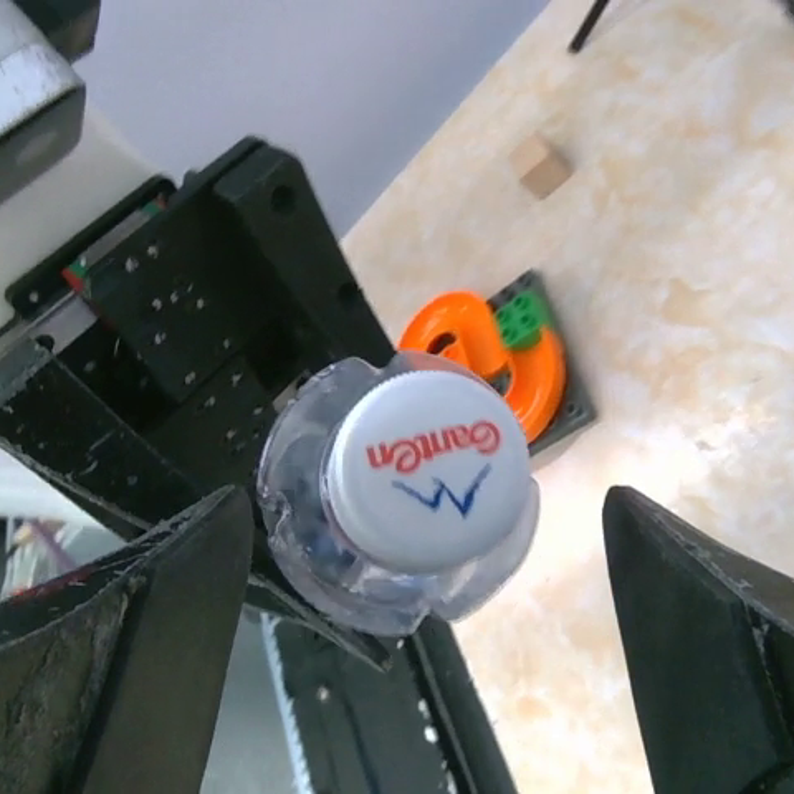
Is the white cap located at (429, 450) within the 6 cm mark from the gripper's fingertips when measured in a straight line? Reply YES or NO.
YES

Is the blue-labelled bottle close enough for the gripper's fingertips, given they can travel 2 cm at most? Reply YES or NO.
NO

